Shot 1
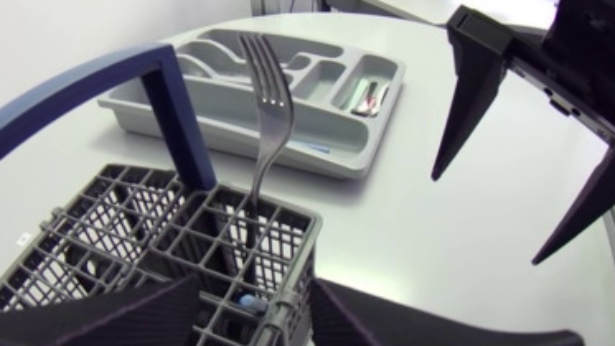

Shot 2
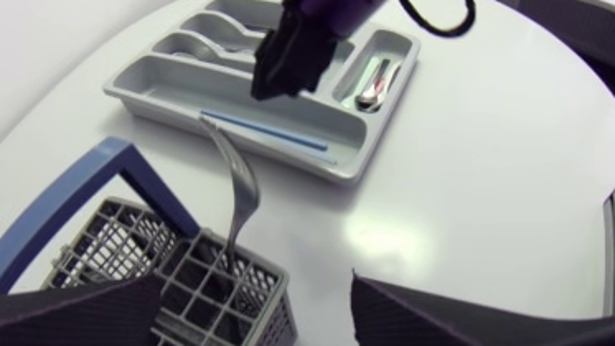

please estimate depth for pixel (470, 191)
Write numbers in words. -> Thirty-seven centimetres.
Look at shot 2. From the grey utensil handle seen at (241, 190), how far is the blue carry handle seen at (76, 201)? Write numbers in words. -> Eight centimetres.
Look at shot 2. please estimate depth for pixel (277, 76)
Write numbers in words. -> Twenty-one centimetres.
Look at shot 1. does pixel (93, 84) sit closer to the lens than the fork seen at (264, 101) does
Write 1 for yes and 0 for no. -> 1
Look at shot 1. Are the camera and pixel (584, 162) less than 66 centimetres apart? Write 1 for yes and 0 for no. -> 1
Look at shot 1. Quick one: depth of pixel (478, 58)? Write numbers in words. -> Eighteen centimetres.
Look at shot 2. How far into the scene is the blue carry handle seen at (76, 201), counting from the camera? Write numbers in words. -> Thirteen centimetres.
